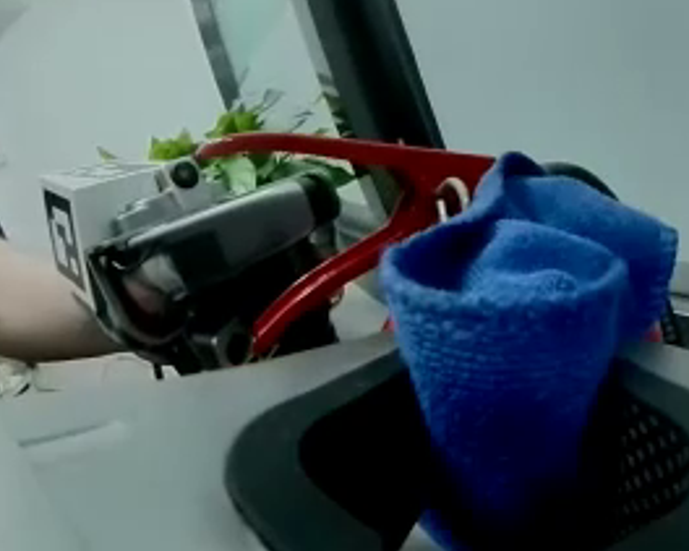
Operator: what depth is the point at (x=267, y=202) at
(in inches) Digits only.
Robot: 7.4
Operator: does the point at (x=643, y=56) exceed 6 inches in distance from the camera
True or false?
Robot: true
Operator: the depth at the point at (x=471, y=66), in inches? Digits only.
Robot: 16.4
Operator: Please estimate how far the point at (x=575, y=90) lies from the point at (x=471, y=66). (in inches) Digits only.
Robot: 6.2
